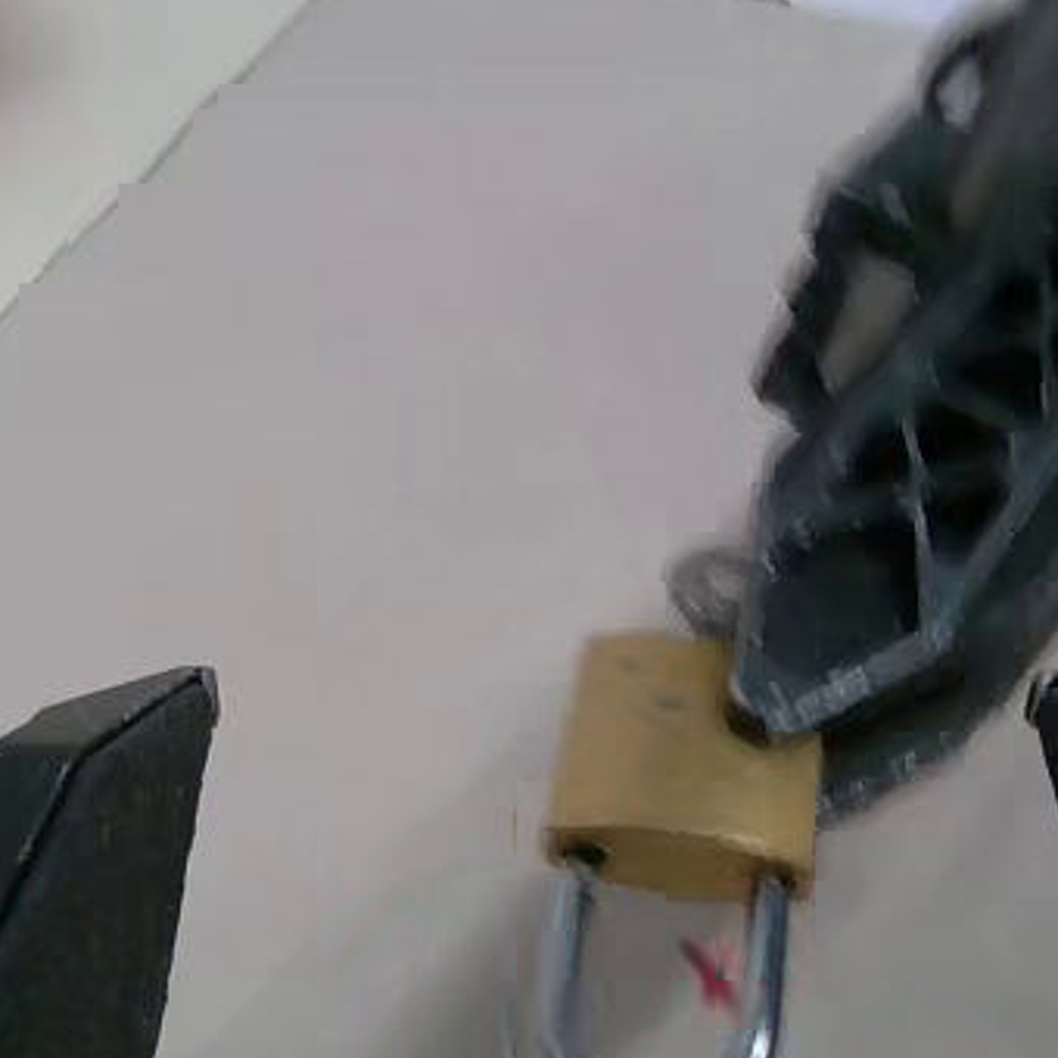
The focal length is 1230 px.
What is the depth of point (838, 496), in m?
0.112
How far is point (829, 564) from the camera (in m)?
0.110
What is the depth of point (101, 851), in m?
0.076
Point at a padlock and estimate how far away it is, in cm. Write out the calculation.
Location: (673, 804)
Edge pixels: (564, 881), (794, 896)
Span in pixels = √((794 - 564)² + (896 - 881)²) = 230 px
True span ≈ 2.1 cm
Distance = focal length · true span / span in pixels = 1230 · 2.1 / 230 = 11.2 cm
